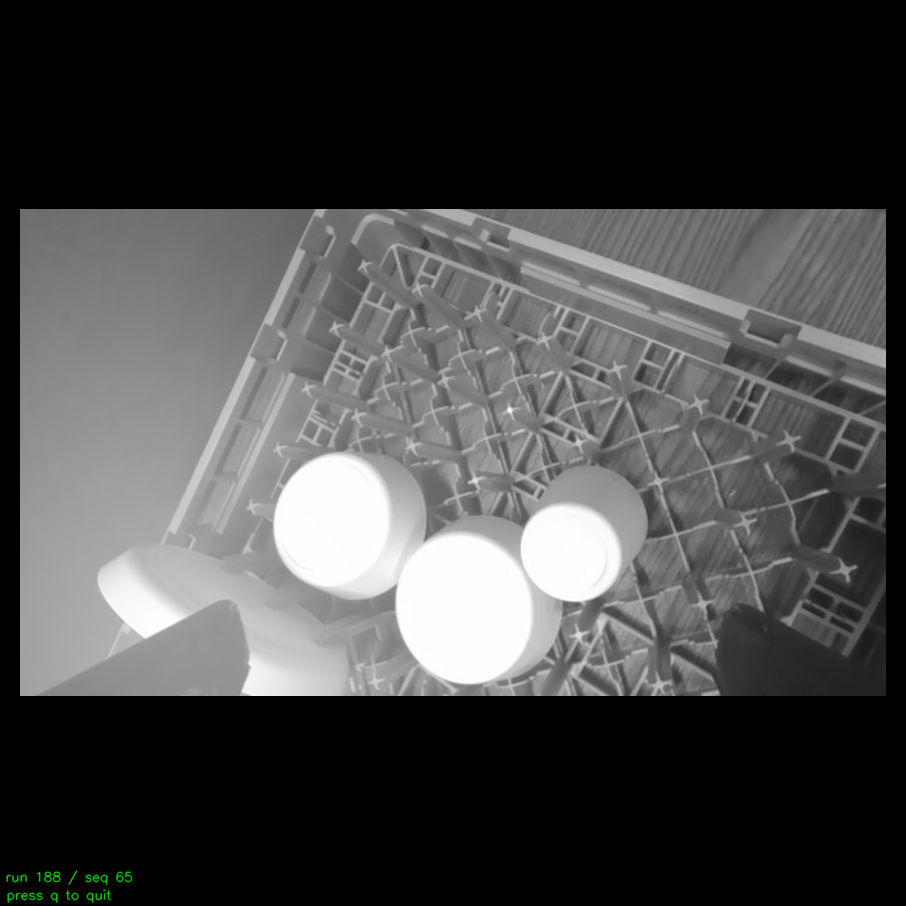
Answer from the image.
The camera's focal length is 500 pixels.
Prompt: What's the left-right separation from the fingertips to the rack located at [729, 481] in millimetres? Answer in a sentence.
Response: I'd say 181 millimeters right.

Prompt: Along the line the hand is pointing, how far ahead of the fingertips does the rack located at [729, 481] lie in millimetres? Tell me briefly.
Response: Approximately 249 millimeters.

